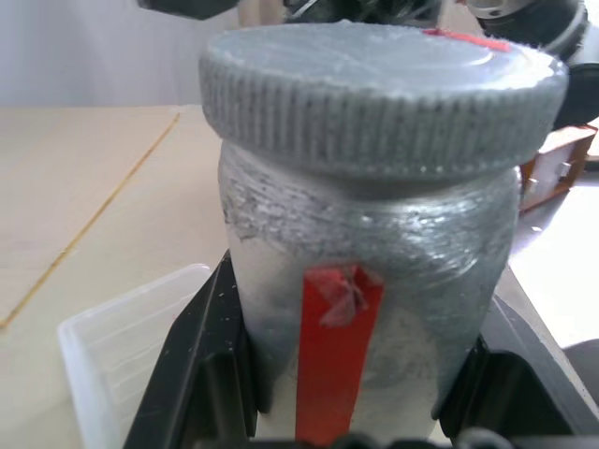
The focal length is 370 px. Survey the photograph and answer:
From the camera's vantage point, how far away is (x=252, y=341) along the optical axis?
64mm

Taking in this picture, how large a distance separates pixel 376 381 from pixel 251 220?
1.27 inches

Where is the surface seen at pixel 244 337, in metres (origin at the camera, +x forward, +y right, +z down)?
(0.064, -0.010, 0.019)

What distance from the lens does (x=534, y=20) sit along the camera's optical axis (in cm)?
25.5

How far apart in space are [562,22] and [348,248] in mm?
302

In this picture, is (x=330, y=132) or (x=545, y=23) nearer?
(x=330, y=132)

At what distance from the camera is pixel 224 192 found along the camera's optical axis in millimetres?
59

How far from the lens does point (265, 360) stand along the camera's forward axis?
63 millimetres

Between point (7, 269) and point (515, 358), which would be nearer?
point (515, 358)

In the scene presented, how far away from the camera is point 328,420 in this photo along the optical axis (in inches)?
2.50

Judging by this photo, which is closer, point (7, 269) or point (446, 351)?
point (446, 351)

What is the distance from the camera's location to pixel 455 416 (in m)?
0.07

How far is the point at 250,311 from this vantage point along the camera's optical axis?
0.06 meters

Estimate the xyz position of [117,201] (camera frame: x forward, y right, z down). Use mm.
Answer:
(404, -201, -27)

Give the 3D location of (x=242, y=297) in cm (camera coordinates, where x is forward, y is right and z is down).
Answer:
(6.1, -0.9, 1.2)

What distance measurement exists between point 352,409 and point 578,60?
31.9cm

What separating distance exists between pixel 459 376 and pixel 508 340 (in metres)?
0.01

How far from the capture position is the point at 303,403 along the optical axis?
0.06m

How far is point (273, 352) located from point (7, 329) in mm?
296

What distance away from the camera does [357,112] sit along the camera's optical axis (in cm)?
4.5
